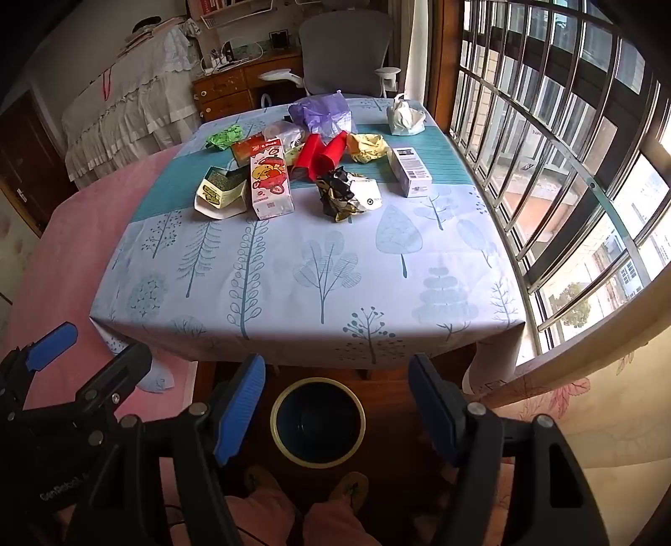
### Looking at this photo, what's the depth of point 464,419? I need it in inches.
2.7 inches

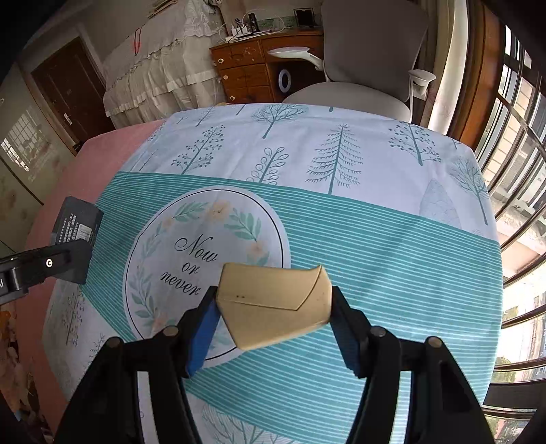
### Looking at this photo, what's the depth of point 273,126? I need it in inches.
11.4 inches

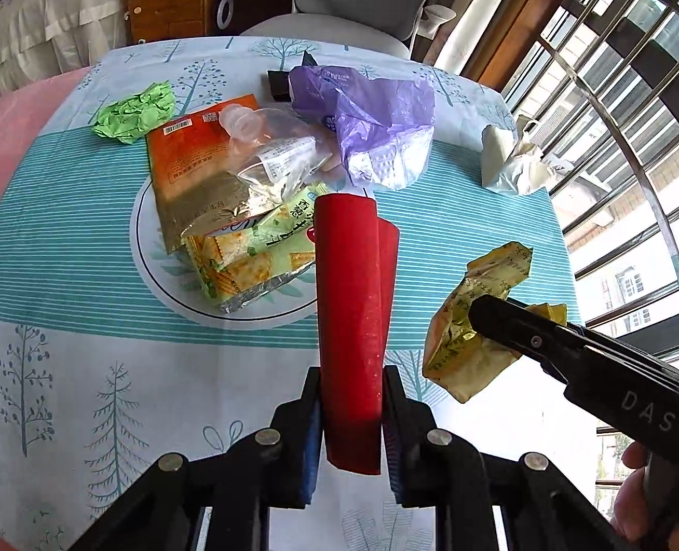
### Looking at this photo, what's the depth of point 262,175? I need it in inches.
8.5 inches

